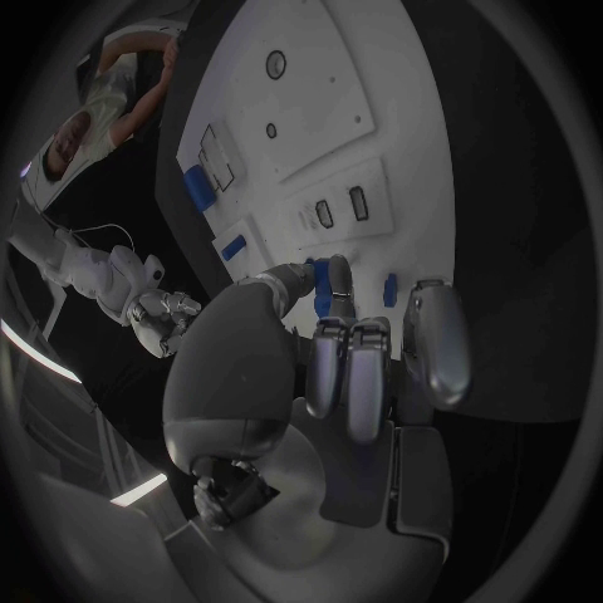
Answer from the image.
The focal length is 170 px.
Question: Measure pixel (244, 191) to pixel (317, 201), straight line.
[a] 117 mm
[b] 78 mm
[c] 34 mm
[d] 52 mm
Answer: a

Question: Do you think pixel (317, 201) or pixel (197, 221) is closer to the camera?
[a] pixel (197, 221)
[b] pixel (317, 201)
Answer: b

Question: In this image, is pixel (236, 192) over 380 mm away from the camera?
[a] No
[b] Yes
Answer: a

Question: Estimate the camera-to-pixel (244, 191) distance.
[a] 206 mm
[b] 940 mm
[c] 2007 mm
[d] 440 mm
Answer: a

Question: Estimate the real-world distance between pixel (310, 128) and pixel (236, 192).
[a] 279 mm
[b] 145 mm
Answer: b

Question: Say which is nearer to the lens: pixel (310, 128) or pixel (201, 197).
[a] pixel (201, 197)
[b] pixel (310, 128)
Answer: b

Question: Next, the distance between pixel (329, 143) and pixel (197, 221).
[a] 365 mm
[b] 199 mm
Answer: a

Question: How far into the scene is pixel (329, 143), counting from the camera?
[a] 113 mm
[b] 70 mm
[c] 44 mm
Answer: a

